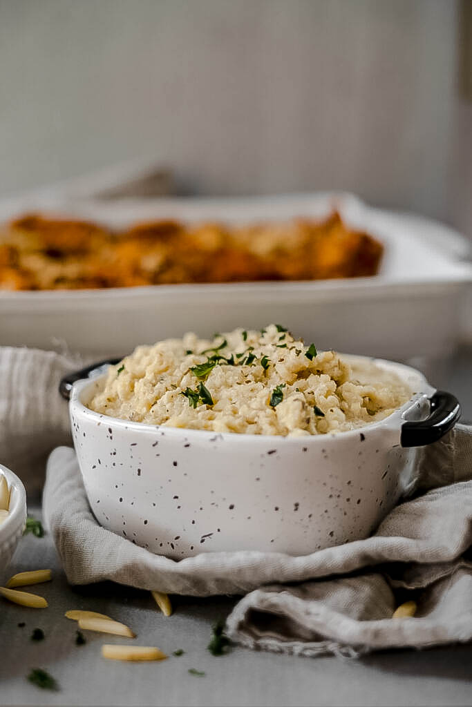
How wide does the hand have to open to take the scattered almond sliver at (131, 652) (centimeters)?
0.4 cm

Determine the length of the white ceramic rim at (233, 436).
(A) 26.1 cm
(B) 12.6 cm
(B) 12.6 cm

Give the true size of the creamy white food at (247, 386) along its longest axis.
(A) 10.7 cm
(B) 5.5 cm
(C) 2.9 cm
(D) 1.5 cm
(A) 10.7 cm

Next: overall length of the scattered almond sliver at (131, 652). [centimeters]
2.0 cm

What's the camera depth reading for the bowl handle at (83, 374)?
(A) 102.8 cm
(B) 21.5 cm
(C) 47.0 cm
(C) 47.0 cm

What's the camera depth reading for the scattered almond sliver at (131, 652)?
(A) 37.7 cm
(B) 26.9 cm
(A) 37.7 cm

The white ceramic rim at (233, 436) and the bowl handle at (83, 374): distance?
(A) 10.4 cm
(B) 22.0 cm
(A) 10.4 cm

